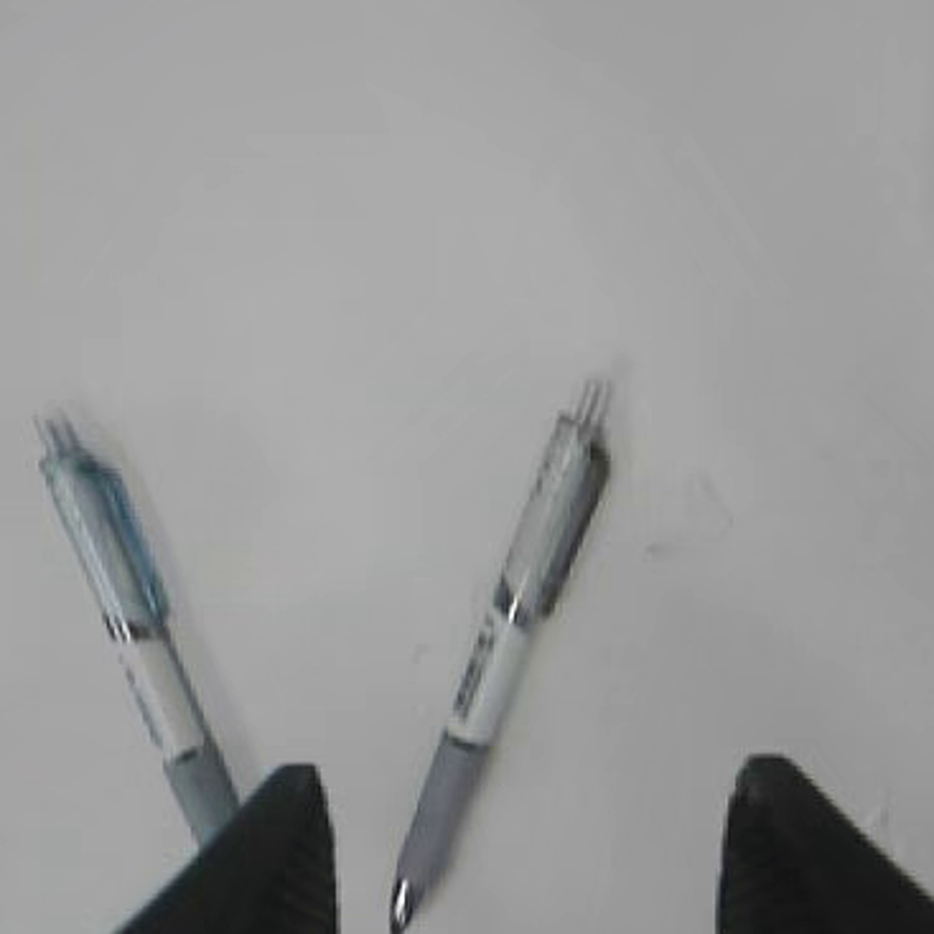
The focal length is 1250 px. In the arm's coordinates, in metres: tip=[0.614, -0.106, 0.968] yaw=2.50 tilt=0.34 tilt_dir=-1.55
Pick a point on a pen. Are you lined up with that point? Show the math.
Pen: at (571, 474)
Going straight down, the gripper lands at: (668, 526)
Gap right in the image ≈ -0.022 m
Gap up in the image ≈ 0.013 m
Image right, in the arm's axes = (cos(yaw), sin(yaw)) = (cos(2.50), sin(2.50)) = (-0.801, 0.598)
Image up, in the arm's axes = (-sin(yaw), cos(yaw)) = (-0.598, -0.801)
Move = gap right · image right + gap up · image up = -0.022 · (-0.801, 0.598) + 0.013 · (-0.598, -0.801) = (0.010, -0.024) m
Goal = tip + move = (0.614, -0.106) + (0.010, -0.024) = (0.624, -0.130) m
Length of the move = √(0.010² + (-0.024)²) = 0.026 m
Lined up (within 0.02 m)? 0.026 ≥ 0.02, so no
